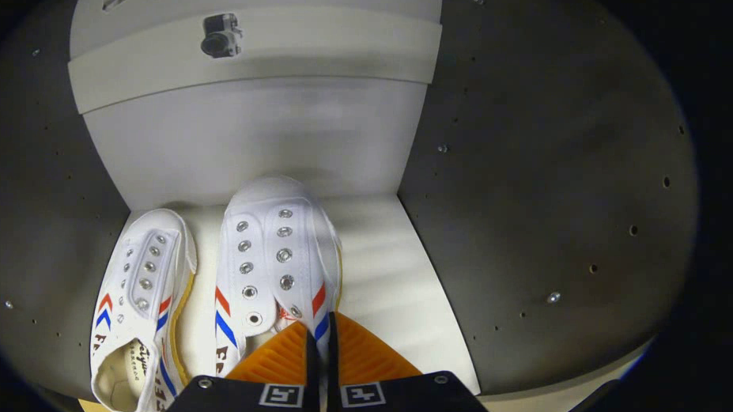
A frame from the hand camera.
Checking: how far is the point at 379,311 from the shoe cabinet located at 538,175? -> 16.2cm
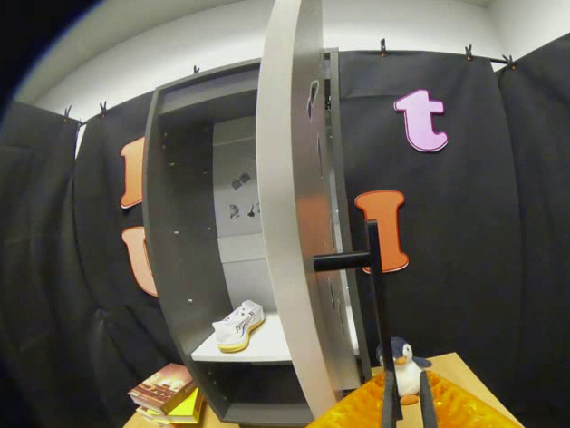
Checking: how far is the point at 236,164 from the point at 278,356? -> 20.3cm
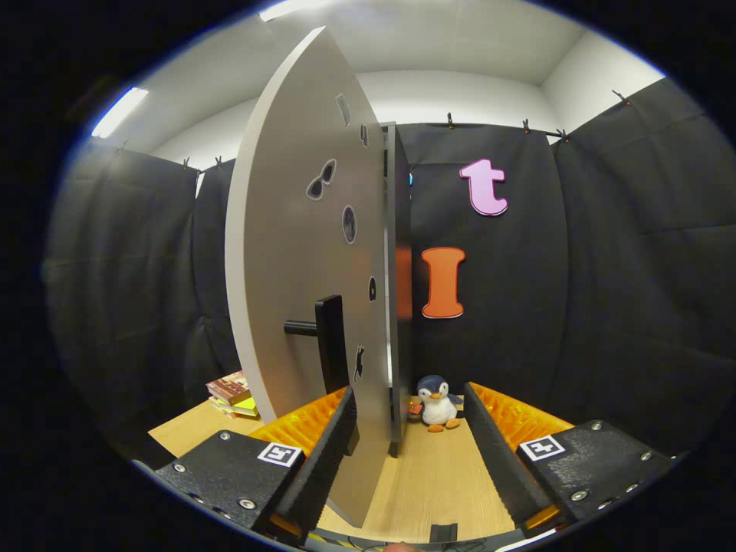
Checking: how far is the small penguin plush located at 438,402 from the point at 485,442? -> 70.7cm
